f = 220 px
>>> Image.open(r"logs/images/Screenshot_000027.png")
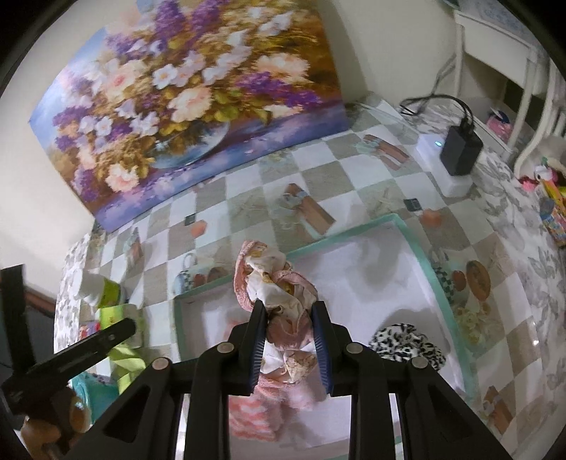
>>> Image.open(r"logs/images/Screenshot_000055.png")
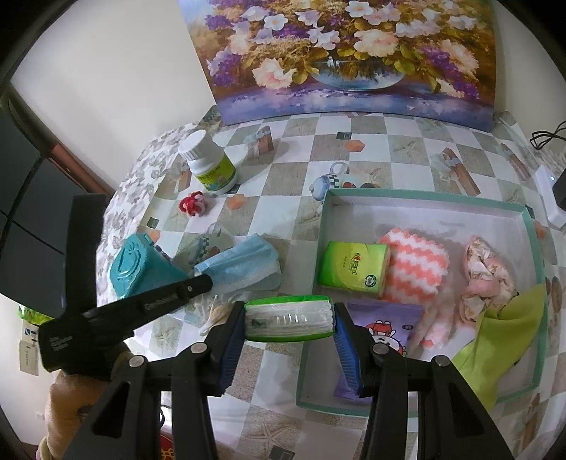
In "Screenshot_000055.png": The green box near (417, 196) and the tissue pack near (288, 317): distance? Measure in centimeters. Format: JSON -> {"result_cm": 20.9}
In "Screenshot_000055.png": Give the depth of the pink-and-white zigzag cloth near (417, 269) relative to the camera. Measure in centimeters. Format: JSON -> {"result_cm": 16.2}
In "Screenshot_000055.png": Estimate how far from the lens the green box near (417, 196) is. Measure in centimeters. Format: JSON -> {"result_cm": 21.5}
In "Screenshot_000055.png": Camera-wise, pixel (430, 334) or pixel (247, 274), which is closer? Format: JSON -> {"result": "pixel (430, 334)"}
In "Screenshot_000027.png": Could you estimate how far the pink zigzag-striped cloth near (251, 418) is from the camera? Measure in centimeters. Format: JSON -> {"result_cm": 15.6}
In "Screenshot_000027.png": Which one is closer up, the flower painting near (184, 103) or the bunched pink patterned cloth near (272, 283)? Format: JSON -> {"result": "bunched pink patterned cloth"}
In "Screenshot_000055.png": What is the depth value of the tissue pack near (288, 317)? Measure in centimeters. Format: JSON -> {"result_cm": 11.0}
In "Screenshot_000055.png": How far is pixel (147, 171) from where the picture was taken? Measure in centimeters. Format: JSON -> {"result_cm": 49.5}
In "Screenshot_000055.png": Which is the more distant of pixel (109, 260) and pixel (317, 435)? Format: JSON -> {"result": "pixel (109, 260)"}
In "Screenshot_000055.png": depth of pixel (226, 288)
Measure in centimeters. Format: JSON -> {"result_cm": 22.7}
